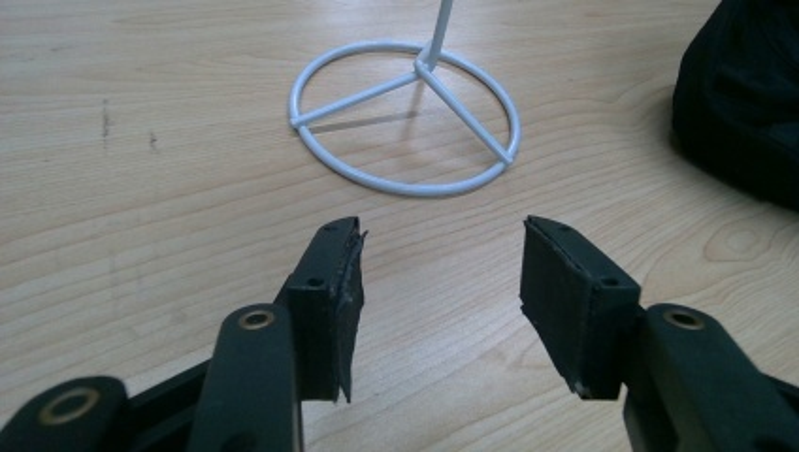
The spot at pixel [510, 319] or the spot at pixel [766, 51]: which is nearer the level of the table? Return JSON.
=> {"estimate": "spot at pixel [510, 319]"}
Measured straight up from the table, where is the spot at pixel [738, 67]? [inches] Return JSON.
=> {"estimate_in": 2.1}
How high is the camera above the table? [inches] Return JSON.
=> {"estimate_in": 6.2}
